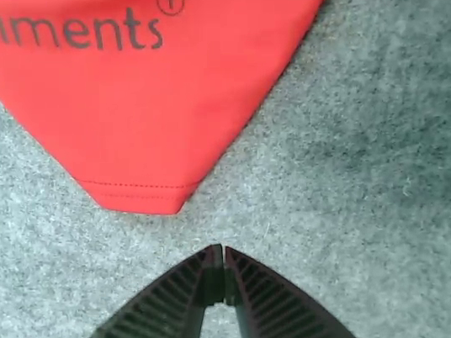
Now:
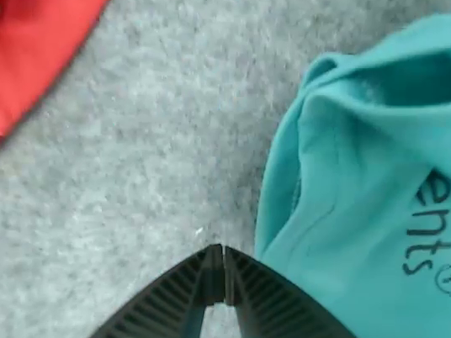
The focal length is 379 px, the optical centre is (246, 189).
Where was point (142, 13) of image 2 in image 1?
out of view
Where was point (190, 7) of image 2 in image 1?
out of view
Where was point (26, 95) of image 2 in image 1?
out of view
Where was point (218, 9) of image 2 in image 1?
out of view
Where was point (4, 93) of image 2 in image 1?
out of view
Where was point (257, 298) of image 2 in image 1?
on the gripper
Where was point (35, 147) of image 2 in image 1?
out of view
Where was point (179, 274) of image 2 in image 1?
on the gripper
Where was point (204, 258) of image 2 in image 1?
on the gripper
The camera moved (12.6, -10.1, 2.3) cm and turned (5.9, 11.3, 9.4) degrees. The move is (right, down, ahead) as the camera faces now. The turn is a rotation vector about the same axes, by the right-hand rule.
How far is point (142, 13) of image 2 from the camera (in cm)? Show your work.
Same point in image 1: out of view, so can't triangulate
Estimated depth ≈ 15.4 cm
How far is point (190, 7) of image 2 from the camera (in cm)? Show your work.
Same point in image 1: out of view, so can't triangulate
Estimated depth ≈ 15.4 cm
